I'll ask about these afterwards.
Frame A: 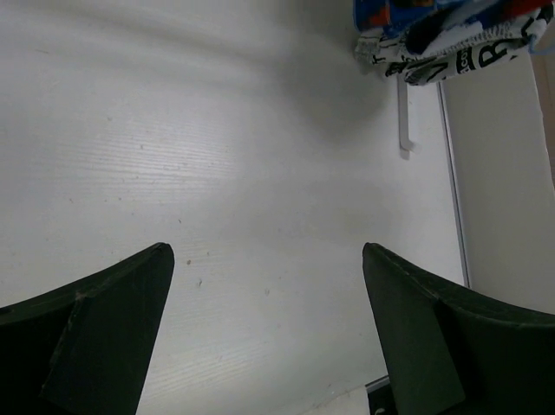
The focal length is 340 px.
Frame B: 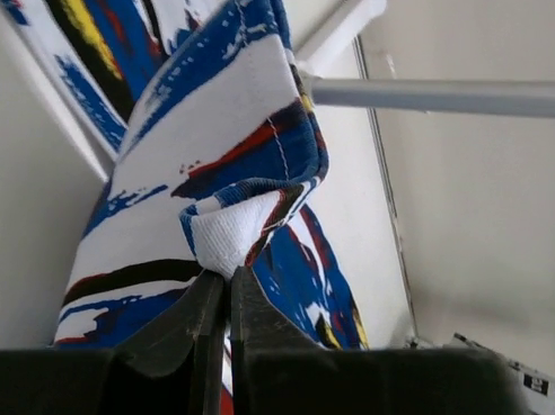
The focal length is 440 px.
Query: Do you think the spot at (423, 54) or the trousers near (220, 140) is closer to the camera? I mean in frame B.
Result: the trousers near (220, 140)
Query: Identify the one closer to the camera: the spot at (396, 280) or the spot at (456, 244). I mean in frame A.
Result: the spot at (396, 280)
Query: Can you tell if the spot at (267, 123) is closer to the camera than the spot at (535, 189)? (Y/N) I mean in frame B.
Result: Y
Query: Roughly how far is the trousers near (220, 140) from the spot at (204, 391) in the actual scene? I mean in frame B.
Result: approximately 0.107m
